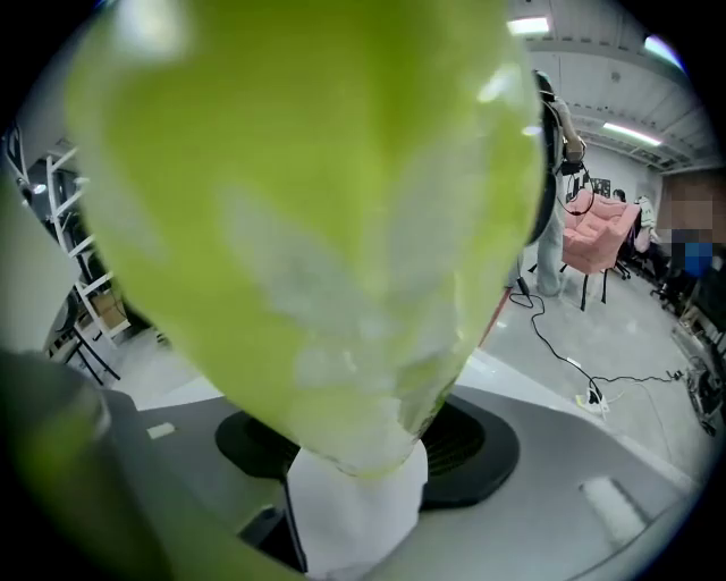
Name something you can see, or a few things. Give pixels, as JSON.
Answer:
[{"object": "bottle", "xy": [318, 226]}]

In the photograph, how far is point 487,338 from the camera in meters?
0.696

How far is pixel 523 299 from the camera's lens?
89.5 cm
